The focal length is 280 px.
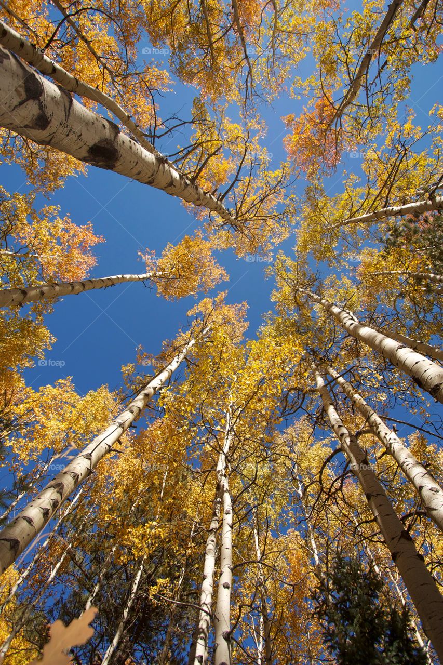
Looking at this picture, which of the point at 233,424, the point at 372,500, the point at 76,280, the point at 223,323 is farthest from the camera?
the point at 223,323

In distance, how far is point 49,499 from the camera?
8.86ft

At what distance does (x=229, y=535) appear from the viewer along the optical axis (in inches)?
133

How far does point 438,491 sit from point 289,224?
24.9 ft

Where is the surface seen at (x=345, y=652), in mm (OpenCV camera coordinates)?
(1462, 3765, 3320)

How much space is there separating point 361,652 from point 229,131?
1071 centimetres

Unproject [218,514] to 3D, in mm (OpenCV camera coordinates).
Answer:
(-37, 2616, 4051)

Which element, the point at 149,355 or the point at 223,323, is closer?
the point at 149,355

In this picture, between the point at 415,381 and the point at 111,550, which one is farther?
the point at 111,550

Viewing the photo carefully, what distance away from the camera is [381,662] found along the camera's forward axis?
314 cm

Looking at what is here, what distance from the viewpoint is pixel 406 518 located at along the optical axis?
3195 millimetres

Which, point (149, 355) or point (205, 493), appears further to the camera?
point (149, 355)

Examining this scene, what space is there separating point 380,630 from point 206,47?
9785mm

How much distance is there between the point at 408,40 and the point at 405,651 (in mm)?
10588

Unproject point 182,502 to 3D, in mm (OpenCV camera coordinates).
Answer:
(-1038, 4532, 7512)

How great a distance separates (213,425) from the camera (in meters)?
5.10

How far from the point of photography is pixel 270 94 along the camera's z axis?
7113 mm

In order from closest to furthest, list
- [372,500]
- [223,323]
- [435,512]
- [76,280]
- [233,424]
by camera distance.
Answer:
[435,512] < [372,500] < [233,424] < [76,280] < [223,323]

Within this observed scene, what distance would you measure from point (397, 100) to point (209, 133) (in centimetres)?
445

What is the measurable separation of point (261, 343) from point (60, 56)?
7683 mm

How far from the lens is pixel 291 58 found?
23.4 feet

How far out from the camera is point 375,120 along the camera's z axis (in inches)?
279

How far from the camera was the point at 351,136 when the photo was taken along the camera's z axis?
8.26m
